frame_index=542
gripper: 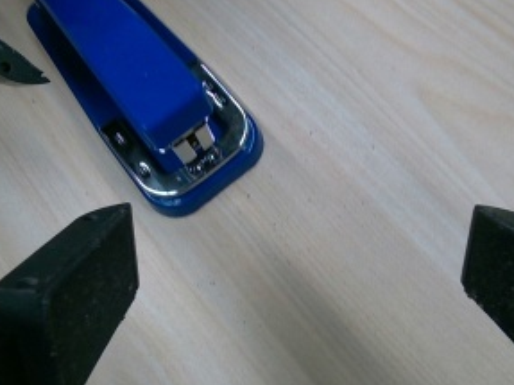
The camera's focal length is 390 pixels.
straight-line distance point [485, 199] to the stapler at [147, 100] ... 5 inches
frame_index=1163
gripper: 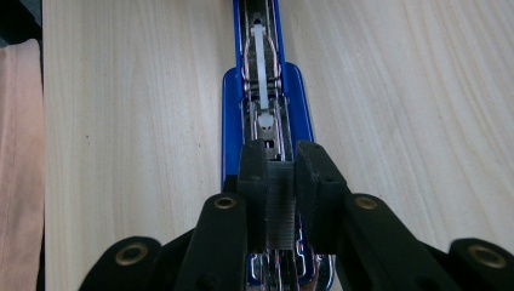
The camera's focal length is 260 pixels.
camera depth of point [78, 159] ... 7 inches
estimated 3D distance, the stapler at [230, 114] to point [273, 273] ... 3 inches
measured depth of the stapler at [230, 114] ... 6 inches
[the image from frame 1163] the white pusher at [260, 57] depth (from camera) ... 5 inches
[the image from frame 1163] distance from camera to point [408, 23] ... 7 inches
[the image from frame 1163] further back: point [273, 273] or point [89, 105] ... Point [89, 105]
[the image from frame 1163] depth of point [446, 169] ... 6 inches
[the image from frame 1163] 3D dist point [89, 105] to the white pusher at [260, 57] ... 5 inches
